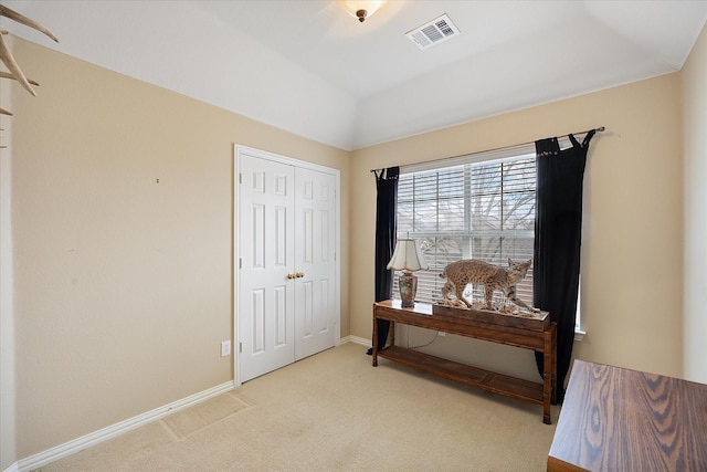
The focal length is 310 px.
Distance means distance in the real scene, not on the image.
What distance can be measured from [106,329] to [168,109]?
161cm

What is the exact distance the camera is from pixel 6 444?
1610 mm

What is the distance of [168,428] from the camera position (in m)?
2.11

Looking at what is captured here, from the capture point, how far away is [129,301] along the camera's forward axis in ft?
6.93

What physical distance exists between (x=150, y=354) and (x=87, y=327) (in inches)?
17.2

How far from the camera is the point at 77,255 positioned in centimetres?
191

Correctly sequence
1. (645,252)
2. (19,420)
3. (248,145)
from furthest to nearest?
(248,145), (645,252), (19,420)

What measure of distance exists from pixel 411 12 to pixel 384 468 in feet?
9.24

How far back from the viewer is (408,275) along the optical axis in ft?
9.84

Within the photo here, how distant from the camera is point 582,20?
2.02 m

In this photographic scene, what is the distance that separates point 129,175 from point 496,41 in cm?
281

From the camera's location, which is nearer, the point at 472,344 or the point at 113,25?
the point at 113,25

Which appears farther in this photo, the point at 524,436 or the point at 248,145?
the point at 248,145

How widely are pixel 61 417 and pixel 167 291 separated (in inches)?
35.1

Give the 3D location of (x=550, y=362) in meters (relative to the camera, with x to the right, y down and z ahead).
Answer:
(1.40, 0.89, 2.17)

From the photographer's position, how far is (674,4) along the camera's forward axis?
158 cm

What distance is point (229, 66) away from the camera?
2389 millimetres

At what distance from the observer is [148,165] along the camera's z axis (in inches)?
86.5

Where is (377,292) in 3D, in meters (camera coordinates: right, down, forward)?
(0.27, 0.64, 3.46)

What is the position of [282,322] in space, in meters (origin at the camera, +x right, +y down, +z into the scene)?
(-0.72, 0.87, 3.10)

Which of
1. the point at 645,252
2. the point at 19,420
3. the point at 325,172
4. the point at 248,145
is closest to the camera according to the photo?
the point at 19,420

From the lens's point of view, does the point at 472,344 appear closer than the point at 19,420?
No

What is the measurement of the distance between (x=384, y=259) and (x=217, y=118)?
2.12 meters
